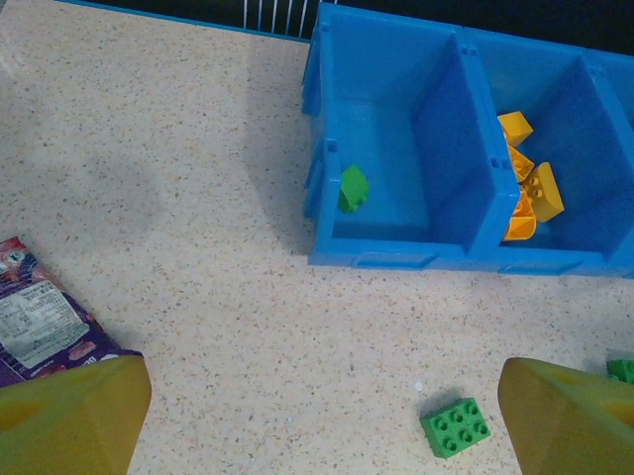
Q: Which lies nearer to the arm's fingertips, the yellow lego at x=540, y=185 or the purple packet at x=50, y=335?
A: The purple packet
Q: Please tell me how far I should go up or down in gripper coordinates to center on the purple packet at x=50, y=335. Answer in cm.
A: Down by 12.5 centimetres
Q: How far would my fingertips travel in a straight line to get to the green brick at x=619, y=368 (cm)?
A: Roughly 42.4 centimetres
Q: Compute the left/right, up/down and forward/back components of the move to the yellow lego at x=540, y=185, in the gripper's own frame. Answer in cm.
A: Right by 24.5 centimetres, down by 7.2 centimetres, forward by 34.9 centimetres
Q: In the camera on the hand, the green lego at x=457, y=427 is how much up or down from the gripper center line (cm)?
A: Down by 21.5 centimetres
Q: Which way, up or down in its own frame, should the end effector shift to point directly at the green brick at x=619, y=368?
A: Down
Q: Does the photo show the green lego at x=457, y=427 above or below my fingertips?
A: Below
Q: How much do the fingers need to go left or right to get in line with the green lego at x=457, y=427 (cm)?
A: Right by 11.3 centimetres
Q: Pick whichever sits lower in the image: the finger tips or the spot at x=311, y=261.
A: The finger tips
